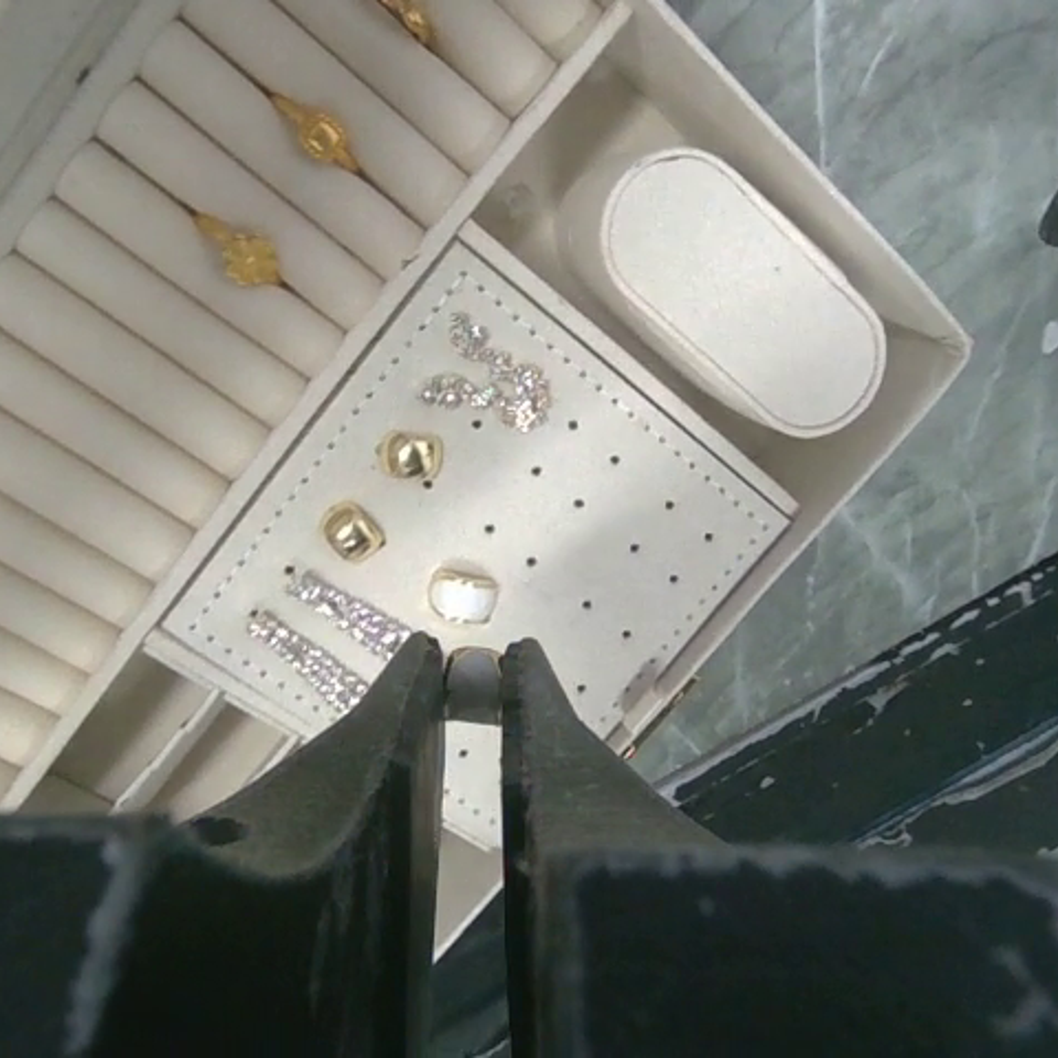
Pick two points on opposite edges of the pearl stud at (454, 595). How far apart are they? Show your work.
Actual size ≈ 1.5 cm
Endpoints: (427, 592), (497, 601)
Size in pixels = √((497 − 427)² + (601 − 592)²) = 71 px
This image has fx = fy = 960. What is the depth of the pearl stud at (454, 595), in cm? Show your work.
Distance from the camera = focal length × actual size ÷ size in pixels = 960 × 1.5 ÷ 71 = 20.3 cm
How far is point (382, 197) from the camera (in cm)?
19.0
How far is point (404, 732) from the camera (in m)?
0.098
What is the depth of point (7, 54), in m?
0.155
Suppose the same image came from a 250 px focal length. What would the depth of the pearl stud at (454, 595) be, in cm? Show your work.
Distance from the camera = focal length × actual size ÷ size in pixels = 250 × 1.5 ÷ 71 = 5.3 cm
